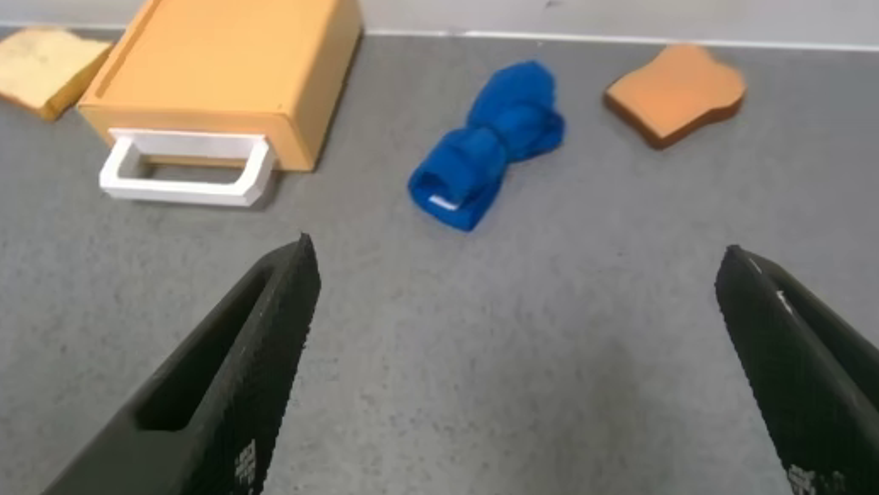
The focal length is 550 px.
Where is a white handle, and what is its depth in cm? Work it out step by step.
Location: (136, 143)
Edge pixels: (104, 163), (271, 171)
Span in the image = sqrt((271 - 104)^2 + (171 - 163)^2) = 167 px
Real span: about 15.1 cm
Depth = focal length * real span / span in the image = 550 * 15.1 / 167 = 49.7 cm
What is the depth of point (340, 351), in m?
0.43
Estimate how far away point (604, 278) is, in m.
0.45
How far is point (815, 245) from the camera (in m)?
0.45
